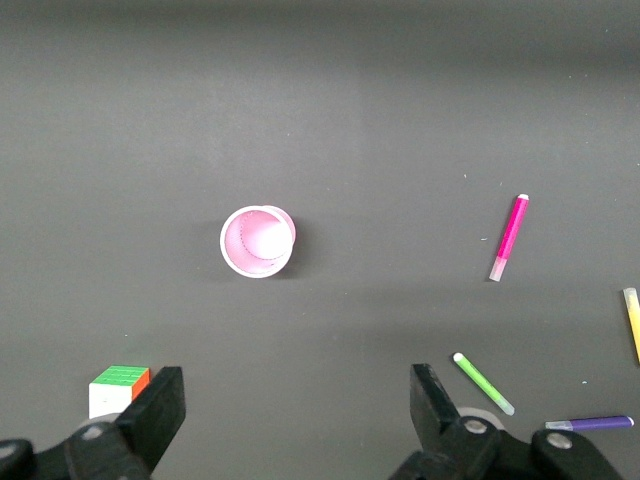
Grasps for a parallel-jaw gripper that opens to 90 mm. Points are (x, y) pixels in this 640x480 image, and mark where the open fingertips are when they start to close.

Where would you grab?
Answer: [[247, 202], [299, 248]]

